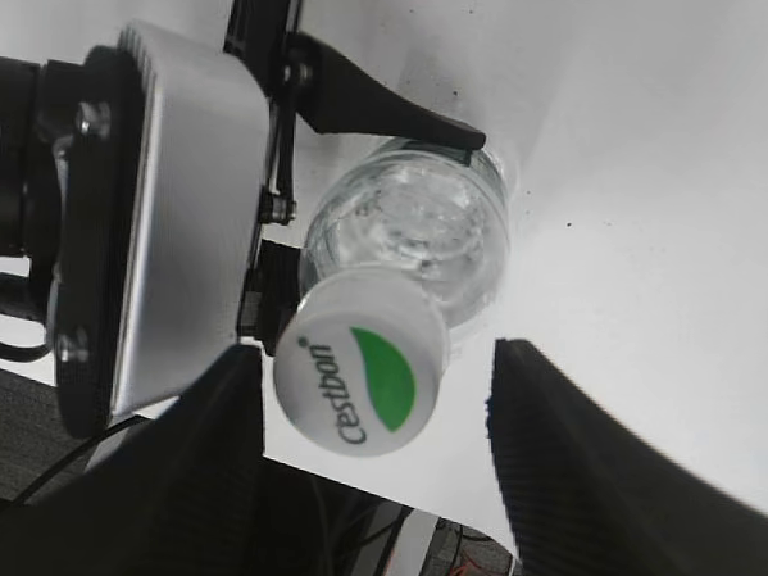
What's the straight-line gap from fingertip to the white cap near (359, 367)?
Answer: around 0.012 meters
